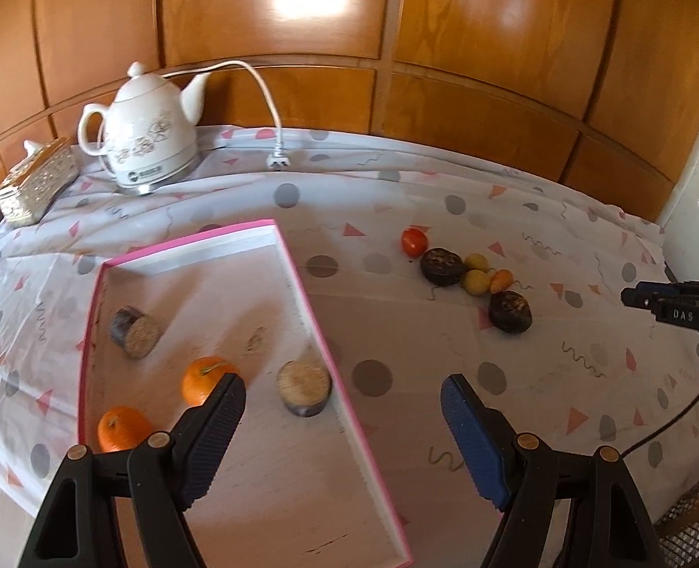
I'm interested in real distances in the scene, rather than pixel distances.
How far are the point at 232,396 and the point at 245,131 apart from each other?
0.480 meters

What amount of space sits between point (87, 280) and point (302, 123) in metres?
0.406

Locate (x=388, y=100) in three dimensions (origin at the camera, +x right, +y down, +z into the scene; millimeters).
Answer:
(64, -299, 439)

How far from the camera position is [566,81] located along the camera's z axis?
0.347 m

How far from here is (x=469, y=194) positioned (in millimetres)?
401

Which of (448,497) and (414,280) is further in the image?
(414,280)

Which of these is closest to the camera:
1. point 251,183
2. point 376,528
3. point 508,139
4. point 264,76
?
point 376,528

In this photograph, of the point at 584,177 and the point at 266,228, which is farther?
the point at 584,177

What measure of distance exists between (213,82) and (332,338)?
47.2cm

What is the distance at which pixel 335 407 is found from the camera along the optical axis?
0.652 ft

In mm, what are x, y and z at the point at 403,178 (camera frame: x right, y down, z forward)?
(72, -140, 390)

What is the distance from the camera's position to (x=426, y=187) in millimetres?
394

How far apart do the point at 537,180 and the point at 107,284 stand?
0.677 meters

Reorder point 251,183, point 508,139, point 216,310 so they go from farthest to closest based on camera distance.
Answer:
point 508,139
point 251,183
point 216,310

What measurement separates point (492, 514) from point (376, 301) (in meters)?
0.202

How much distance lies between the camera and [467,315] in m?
0.279

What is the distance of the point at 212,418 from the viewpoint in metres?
0.081

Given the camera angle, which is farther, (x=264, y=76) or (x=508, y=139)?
(x=508, y=139)

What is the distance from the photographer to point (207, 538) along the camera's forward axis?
0.418 ft

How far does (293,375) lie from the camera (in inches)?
7.42

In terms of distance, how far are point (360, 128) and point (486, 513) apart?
0.534 metres

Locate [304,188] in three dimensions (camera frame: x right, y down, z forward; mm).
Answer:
(-54, -115, 358)

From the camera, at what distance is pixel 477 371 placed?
0.236 m
